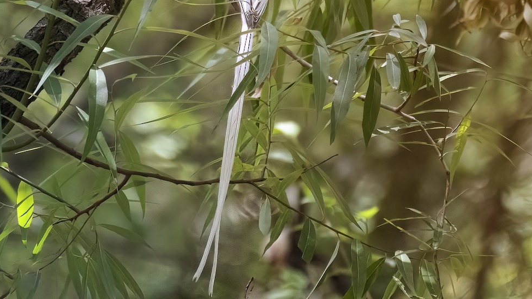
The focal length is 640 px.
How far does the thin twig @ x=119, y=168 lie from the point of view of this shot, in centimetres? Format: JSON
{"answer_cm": 75.4}
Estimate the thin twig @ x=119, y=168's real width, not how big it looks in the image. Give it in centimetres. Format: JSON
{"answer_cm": 0.5}
